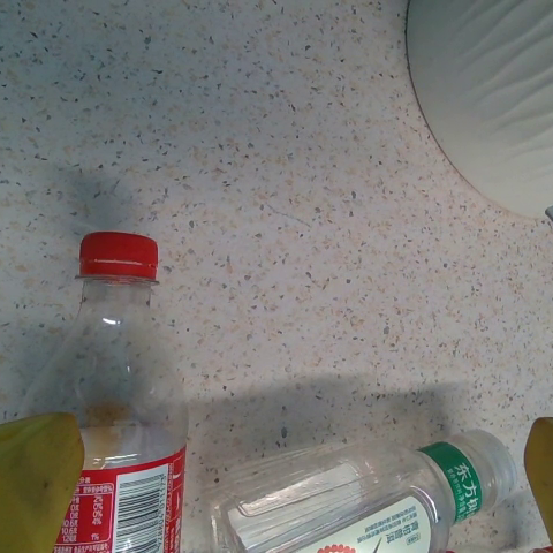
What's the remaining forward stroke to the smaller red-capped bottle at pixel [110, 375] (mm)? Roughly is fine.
66 mm
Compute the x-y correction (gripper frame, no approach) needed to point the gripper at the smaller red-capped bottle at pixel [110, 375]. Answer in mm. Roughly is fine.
73 mm left; 38 mm down
